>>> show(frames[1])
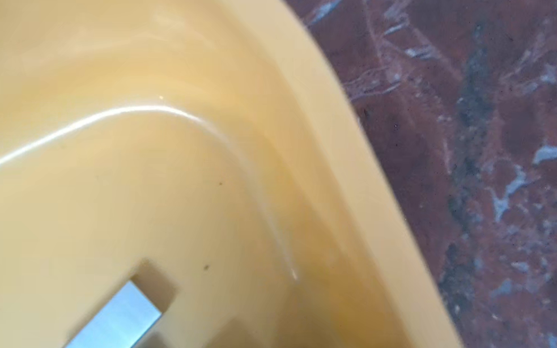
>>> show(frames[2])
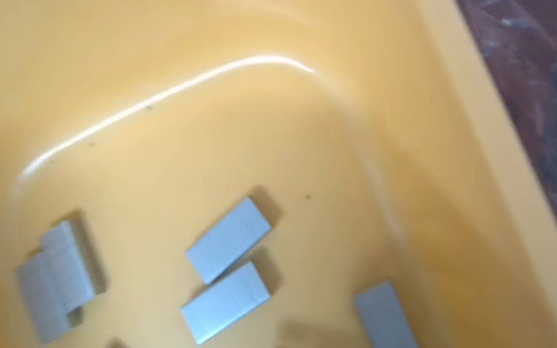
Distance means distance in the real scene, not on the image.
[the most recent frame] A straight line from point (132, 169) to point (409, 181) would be 9.4 cm long.
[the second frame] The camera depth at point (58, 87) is 12.0 cm.
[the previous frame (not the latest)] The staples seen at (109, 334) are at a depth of 10.4 cm.
